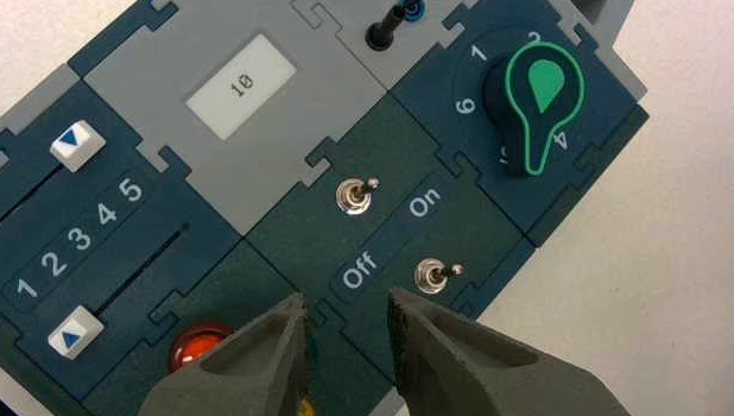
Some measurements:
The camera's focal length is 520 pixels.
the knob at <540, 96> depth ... 25.3 cm.
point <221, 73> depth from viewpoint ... 23.3 cm.
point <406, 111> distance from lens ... 25.6 cm.
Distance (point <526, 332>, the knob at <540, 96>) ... 17.8 cm.
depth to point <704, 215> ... 41.2 cm.
